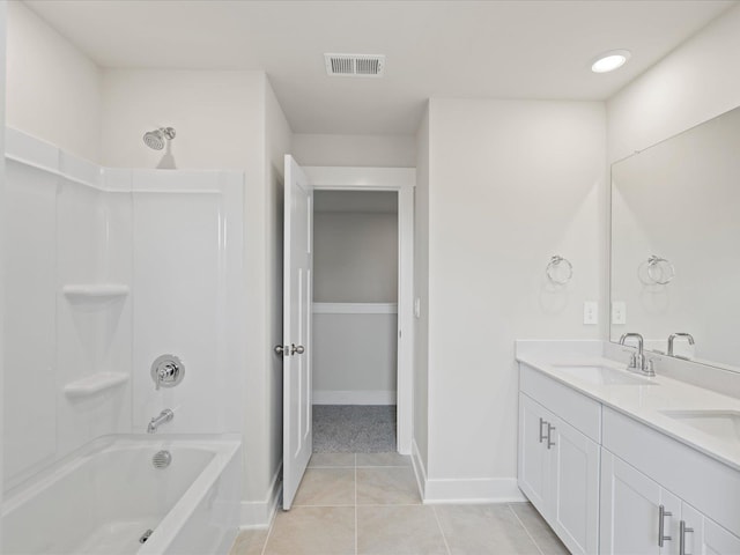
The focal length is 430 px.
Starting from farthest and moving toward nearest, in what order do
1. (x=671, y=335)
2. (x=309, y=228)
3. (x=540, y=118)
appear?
(x=309, y=228), (x=540, y=118), (x=671, y=335)

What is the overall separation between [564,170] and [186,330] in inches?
93.6

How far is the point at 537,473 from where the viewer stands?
2.32m

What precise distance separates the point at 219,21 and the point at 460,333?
2026mm

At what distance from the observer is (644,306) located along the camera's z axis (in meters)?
2.29

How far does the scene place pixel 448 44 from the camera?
6.73 feet

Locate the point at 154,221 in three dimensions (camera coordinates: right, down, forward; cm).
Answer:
(-115, -30, 229)

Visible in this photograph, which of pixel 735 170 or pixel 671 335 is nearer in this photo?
pixel 735 170

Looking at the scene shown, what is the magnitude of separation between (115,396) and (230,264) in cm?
92

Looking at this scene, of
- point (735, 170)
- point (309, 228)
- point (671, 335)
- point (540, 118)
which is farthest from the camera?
point (309, 228)

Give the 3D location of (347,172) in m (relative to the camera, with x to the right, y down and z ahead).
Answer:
(-0.17, -0.78, 3.21)

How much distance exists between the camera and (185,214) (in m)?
2.30

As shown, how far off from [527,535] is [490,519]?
210 mm

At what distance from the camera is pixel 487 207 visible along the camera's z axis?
2.58 m

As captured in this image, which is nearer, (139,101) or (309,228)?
(139,101)

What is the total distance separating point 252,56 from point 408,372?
2348mm

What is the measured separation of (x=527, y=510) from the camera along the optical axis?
97.7 inches

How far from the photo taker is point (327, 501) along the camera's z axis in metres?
2.57

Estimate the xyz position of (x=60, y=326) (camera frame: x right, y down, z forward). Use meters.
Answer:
(-1.42, 0.23, 1.96)

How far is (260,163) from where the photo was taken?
234cm

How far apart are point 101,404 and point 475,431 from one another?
2.07 metres

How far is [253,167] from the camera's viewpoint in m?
2.34

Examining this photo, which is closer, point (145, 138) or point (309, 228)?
point (145, 138)
